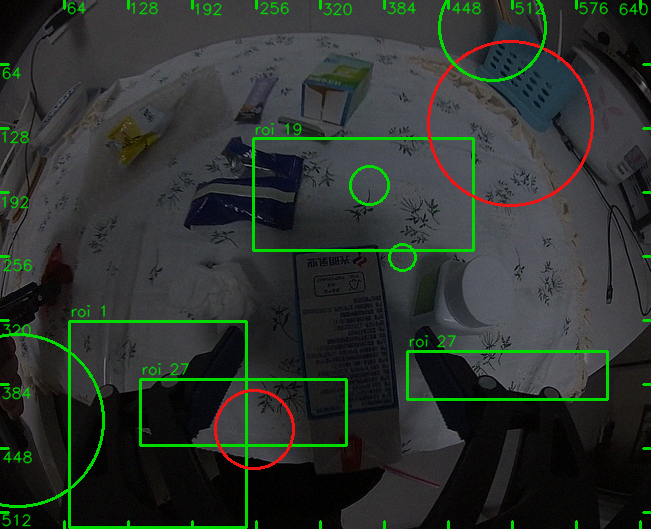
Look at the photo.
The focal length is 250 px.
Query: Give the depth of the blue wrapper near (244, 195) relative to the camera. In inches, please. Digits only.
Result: 6.9
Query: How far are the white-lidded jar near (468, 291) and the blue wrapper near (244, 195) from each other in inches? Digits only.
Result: 6.4
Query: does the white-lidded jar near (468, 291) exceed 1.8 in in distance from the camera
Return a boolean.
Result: true
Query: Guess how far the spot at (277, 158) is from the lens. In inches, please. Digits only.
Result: 7.5
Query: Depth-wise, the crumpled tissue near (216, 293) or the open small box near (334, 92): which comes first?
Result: crumpled tissue
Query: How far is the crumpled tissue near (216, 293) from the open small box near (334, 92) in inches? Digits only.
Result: 7.4
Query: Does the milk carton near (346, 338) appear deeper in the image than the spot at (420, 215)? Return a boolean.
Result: false
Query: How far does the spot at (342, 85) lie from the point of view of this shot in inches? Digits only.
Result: 7.1
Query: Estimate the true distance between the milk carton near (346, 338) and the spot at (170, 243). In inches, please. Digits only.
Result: 6.6
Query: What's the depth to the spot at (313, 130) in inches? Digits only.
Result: 7.5
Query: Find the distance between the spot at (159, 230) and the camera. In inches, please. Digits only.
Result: 7.2
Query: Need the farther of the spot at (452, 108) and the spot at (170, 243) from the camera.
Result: spot at (452, 108)
